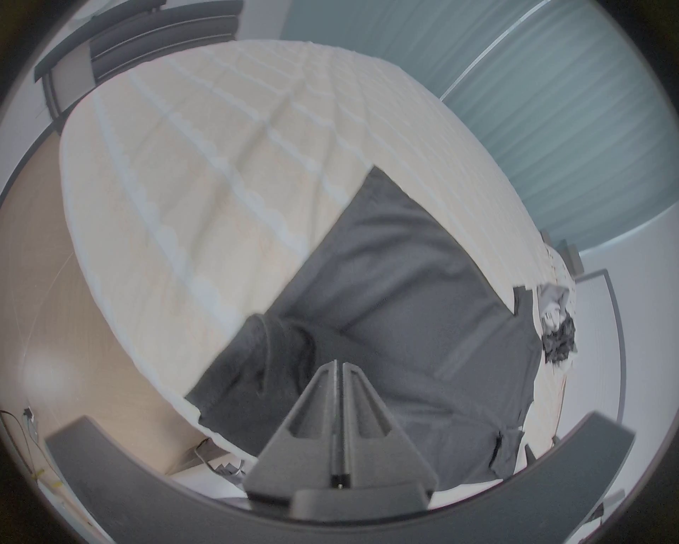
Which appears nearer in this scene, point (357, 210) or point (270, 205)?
point (270, 205)

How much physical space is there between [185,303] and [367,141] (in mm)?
293

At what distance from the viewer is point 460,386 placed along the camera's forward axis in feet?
0.561

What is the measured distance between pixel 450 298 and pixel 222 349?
23.6cm

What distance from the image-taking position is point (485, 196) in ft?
1.294

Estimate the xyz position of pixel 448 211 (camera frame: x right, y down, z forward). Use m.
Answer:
(0.183, -0.101, 0.269)

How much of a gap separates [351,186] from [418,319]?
0.159 metres

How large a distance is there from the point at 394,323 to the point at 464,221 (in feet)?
0.858

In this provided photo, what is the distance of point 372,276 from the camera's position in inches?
6.38

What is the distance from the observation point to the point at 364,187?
0.196 m

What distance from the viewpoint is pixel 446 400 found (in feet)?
0.508

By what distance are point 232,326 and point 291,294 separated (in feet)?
0.156

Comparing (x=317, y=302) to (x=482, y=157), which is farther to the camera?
(x=482, y=157)

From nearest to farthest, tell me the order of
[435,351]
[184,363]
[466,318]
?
[184,363]
[435,351]
[466,318]

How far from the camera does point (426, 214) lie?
225 mm

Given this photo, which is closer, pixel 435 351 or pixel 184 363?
pixel 184 363

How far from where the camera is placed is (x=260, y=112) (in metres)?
0.173

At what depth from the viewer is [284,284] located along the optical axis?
0.136 m

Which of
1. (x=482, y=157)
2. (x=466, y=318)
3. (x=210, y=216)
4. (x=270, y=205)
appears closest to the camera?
(x=210, y=216)

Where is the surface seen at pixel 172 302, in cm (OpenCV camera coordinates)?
(-11.4, 2.1, 9.8)

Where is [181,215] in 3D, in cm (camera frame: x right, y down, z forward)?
(-12.4, -4.5, 11.4)

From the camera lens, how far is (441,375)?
16.4 centimetres

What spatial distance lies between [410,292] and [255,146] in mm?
219
